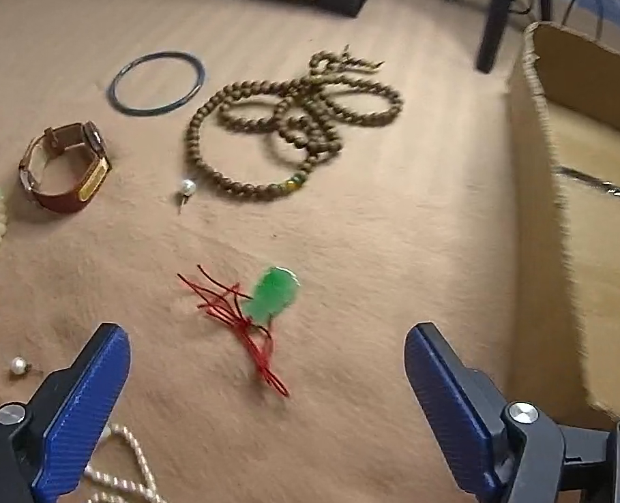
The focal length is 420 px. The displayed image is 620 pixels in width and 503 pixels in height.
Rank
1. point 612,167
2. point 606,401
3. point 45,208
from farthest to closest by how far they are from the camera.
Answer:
point 612,167 > point 45,208 > point 606,401

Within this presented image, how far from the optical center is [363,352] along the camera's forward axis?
0.184m

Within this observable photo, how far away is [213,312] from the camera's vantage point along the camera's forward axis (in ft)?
0.613

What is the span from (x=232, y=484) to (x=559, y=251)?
159 millimetres

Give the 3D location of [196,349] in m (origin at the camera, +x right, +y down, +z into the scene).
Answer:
(-0.050, 0.045, 0.179)

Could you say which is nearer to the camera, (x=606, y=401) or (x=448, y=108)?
(x=606, y=401)

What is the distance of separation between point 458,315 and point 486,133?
0.136m

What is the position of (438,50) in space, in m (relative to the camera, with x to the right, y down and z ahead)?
(0.111, -0.164, 0.310)

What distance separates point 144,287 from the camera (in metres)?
0.192

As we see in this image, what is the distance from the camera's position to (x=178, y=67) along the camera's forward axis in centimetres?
27.9

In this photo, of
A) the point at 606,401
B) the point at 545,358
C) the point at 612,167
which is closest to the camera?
the point at 545,358

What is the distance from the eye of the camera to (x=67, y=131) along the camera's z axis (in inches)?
8.72

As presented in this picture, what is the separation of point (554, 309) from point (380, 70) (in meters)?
0.217

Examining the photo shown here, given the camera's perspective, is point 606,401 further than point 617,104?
No

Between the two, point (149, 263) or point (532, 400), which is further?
point (149, 263)

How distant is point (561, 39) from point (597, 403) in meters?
0.255

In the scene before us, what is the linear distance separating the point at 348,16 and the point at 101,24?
0.756 ft

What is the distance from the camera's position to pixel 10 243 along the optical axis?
0.653 feet

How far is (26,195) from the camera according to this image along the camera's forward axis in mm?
215

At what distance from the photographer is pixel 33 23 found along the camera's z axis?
1.044ft

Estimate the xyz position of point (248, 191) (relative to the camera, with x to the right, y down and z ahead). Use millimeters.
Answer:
(-32, -32, 219)

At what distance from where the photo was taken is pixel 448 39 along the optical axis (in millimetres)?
322

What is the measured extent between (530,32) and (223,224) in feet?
0.780
